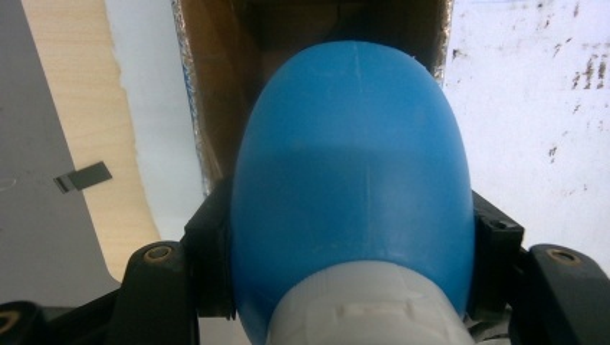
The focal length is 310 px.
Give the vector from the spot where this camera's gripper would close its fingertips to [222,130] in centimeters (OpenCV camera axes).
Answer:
(-5.2, -2.9, 4.4)

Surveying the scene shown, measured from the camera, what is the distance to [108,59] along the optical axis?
292 millimetres

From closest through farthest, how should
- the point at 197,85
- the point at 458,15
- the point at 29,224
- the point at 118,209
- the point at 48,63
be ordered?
the point at 197,85 → the point at 458,15 → the point at 48,63 → the point at 118,209 → the point at 29,224

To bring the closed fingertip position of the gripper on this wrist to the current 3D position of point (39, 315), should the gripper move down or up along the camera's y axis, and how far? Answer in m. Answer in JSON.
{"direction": "down", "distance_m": 0.019}

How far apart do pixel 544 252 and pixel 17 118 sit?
1285 mm

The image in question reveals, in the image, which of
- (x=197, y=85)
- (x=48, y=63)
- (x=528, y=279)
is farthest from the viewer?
(x=48, y=63)

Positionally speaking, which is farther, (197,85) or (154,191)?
(154,191)

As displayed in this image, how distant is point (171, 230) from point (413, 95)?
0.33 meters

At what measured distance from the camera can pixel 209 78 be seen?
141 mm

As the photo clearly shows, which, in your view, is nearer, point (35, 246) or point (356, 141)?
point (356, 141)

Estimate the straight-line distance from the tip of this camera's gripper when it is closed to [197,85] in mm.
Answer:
72

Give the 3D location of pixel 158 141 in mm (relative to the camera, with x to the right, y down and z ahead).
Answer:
(-147, -31, 312)

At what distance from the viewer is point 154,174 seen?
325mm

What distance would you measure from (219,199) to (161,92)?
249 millimetres

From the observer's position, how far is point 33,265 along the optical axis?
1.14 m

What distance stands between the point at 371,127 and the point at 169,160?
29.2 centimetres

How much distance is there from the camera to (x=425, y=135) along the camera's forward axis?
7.4 cm

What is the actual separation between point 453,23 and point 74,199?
1203mm

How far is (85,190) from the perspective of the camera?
0.35 meters

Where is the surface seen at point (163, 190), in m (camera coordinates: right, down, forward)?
(-0.151, 0.019, 0.331)

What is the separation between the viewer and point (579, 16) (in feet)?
0.88

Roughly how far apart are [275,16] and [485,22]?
0.18 meters

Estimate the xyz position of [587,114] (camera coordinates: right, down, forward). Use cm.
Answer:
(27.0, -5.6, 29.7)

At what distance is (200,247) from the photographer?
74mm

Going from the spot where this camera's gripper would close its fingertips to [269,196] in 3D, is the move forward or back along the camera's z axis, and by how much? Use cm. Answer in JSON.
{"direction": "back", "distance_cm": 4.2}

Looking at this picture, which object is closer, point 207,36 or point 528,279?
point 528,279

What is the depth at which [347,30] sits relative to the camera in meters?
0.27
